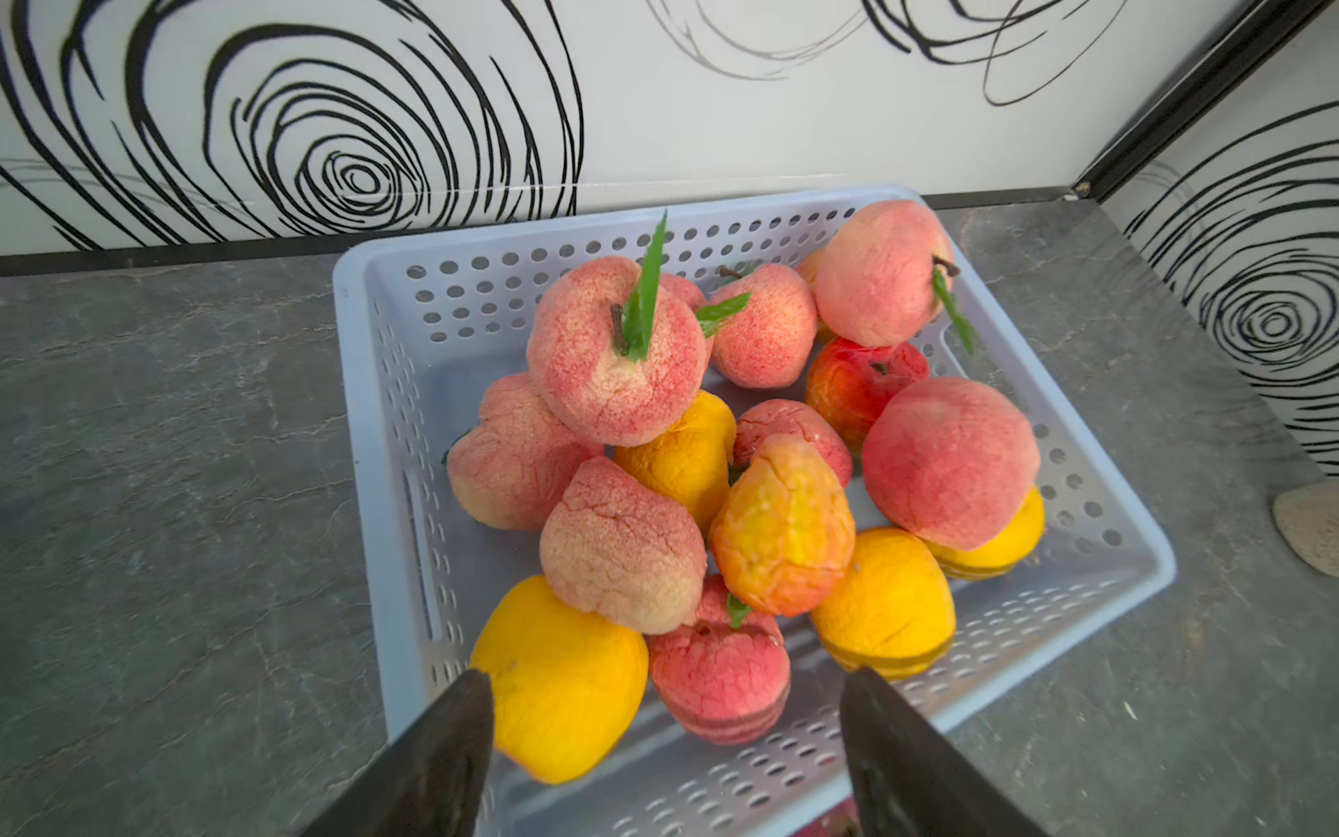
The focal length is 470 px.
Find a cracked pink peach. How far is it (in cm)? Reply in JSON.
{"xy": [621, 538], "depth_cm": 16.7}
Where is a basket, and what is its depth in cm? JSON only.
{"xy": [434, 294], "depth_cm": 23.9}
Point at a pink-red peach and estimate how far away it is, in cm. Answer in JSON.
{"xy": [950, 446], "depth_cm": 20.0}
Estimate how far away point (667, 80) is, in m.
0.327
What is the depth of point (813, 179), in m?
0.437
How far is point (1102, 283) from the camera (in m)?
0.459
